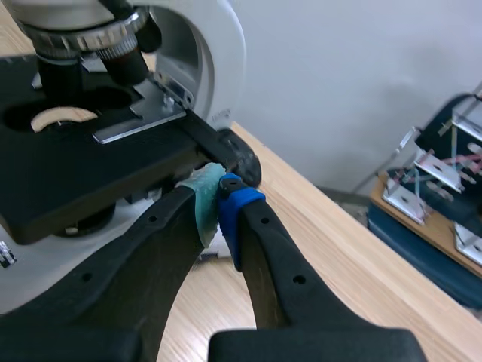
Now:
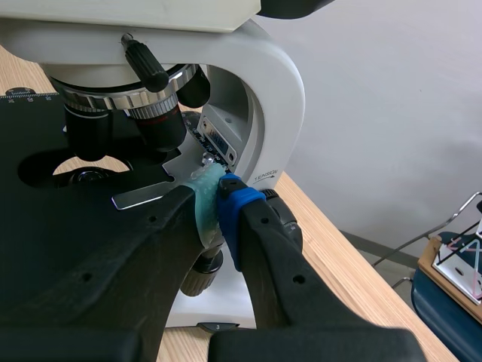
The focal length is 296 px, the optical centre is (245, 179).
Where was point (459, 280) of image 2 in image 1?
[405, 206]
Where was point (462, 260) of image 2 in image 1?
[406, 189]
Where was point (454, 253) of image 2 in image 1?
[399, 184]
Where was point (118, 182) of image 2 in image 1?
[92, 124]
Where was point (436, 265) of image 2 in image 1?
[385, 197]
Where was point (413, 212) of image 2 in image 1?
[362, 155]
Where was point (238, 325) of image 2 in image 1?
[217, 254]
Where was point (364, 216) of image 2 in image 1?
[320, 166]
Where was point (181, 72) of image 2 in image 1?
[137, 15]
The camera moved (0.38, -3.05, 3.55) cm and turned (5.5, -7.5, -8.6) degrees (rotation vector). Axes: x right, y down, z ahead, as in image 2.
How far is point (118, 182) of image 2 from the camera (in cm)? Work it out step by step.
Match in image 1: (92, 124)
Lens distortion: small
Without the rotation = (92, 124) rotated by (-5.5, 7.5, 8.6) degrees = (147, 137)
Shift in y = 137 − 182 = -45 px
Pixels from centre = 137 − 179 = -42 px
Depth = (focal length × move down − pixels from centre × move ahead) / shift = (296 × (-3.05) − (-42) × 3.55) / (-45) = (-902.8 − (-149.1)) / (-45) = -753.7 / (-45) = 16.7 cm
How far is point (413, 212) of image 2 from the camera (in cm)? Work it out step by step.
Match in image 1: (362, 155)
Lens distortion: small
Without the rotation = (362, 155) rotated by (-5.5, 7.5, 8.6) degrees = (410, 205)
Shift in y = 205 − 212 = -7 px, too small to triangulate
Depth by eye ≈ 129.4 cm
